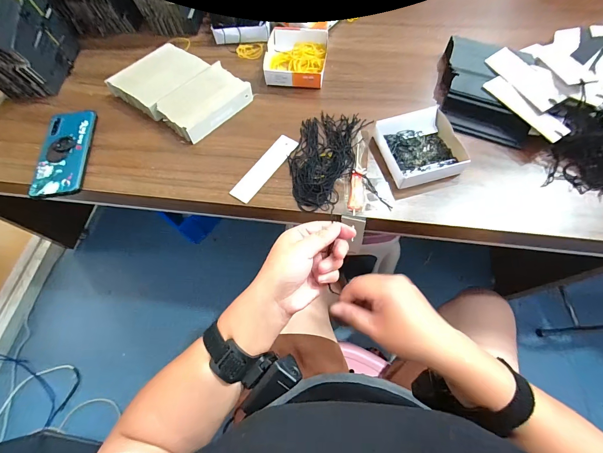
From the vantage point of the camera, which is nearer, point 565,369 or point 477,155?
point 477,155

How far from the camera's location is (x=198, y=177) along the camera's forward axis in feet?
1.44

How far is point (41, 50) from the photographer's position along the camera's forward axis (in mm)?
486

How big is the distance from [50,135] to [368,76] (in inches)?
21.24

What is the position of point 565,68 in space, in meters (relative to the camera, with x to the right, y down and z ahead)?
(0.375, -0.224, 0.412)

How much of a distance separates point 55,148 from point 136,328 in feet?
2.84

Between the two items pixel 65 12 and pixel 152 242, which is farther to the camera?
pixel 152 242

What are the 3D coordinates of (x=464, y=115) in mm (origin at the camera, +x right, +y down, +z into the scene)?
(256, -174, 455)

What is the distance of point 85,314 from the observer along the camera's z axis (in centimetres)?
109.9

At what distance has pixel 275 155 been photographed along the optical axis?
1.430 ft

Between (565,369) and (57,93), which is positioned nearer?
(57,93)

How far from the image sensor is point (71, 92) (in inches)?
20.75

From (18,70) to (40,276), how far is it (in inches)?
39.84

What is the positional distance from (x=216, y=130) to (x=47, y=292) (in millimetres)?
1178

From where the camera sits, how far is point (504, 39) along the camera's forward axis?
1.688 ft

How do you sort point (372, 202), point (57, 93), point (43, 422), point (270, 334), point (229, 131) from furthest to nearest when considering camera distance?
point (43, 422) → point (57, 93) → point (229, 131) → point (372, 202) → point (270, 334)

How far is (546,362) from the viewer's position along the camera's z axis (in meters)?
1.01

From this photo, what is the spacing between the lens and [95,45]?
566 mm

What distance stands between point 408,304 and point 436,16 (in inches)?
22.65

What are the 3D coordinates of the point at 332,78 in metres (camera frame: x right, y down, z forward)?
(0.055, -0.263, 0.515)

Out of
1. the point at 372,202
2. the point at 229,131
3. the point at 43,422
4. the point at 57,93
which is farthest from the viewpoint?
the point at 43,422

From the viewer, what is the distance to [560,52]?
0.45 meters

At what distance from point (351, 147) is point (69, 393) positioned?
1236mm
